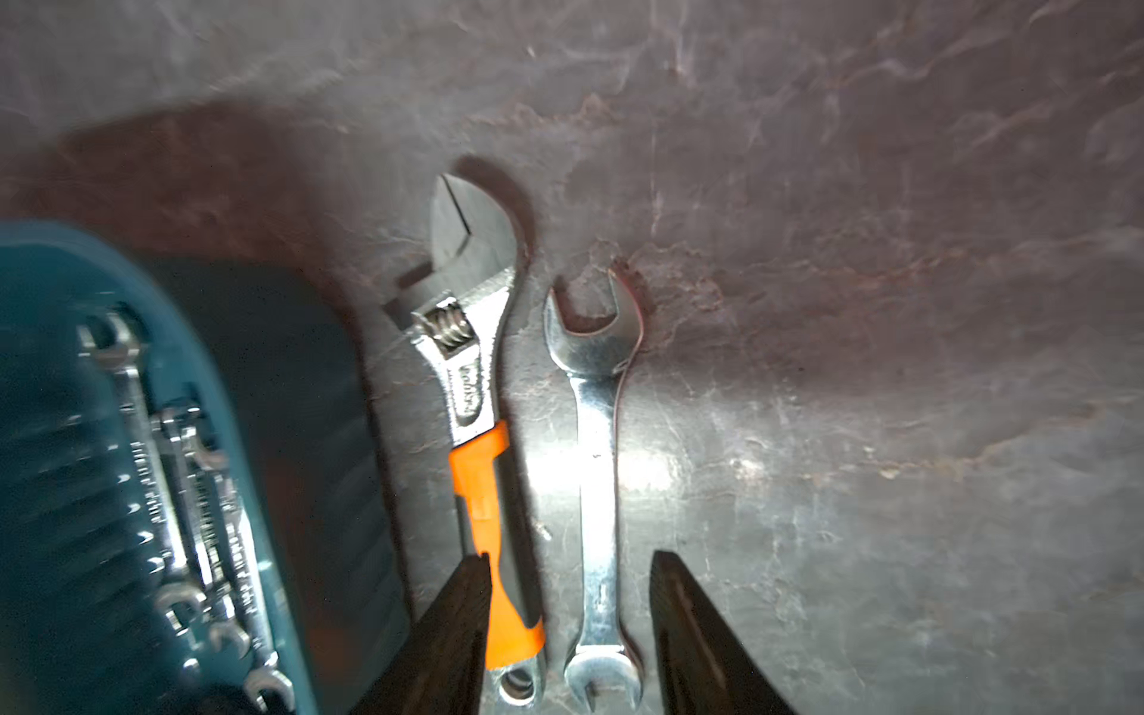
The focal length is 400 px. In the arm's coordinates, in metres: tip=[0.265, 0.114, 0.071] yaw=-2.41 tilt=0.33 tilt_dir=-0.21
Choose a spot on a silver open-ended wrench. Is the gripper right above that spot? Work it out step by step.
Silver open-ended wrench: at (593, 356)
Where the gripper would land: (599, 465)
Gap right in the image ≈ -0.002 m
Gap up in the image ≈ 0.040 m
Image right, in the arm's axes = (cos(yaw), sin(yaw)) = (cos(-2.41), sin(-2.41)) = (-0.744, -0.668)
Image up, in the arm's axes = (-sin(yaw), cos(yaw)) = (0.668, -0.744)
Move = gap right × image right + gap up × image up = -0.002 × (-0.744, -0.668) + 0.040 × (0.668, -0.744) = (0.028, -0.028) m
New position = tip + move = (0.265, 0.114) + (0.028, -0.028) = (0.293, 0.086) m
Length of the move = √(0.028² + (-0.028)²) = 0.040 m
Lined up (within 0.02 m)? 0.040 ≥ 0.02, so no
